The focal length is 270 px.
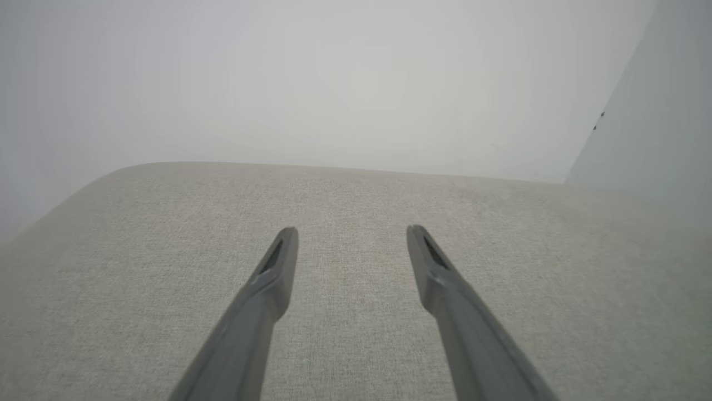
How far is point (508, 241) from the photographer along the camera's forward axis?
0.318 metres

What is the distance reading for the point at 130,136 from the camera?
553 mm

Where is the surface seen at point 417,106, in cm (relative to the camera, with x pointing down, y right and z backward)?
(-18.2, 13.7, -59.8)

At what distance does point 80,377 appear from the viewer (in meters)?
0.165

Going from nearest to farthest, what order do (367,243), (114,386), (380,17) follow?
(114,386) < (367,243) < (380,17)

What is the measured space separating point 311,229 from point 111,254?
198 mm

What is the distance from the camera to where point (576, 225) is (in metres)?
0.369

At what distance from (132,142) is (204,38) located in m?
0.271

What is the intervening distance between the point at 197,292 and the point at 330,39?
471mm

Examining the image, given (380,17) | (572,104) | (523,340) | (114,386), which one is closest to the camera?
(114,386)

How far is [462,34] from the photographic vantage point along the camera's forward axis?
0.531m

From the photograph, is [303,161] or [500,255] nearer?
[500,255]

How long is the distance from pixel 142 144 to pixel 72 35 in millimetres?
215

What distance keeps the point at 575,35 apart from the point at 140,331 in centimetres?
84.3

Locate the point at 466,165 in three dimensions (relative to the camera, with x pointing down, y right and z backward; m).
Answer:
(-0.060, 0.282, -0.690)

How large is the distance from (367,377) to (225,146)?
543 millimetres

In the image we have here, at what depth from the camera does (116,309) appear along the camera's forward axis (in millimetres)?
208

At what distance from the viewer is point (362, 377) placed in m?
0.184

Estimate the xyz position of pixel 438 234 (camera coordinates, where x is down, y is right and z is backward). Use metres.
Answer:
(0.052, 0.097, -0.316)

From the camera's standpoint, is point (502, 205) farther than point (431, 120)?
No

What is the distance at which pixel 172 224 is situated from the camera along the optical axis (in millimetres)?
302

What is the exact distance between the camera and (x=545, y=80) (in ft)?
1.974

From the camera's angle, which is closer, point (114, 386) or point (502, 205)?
point (114, 386)
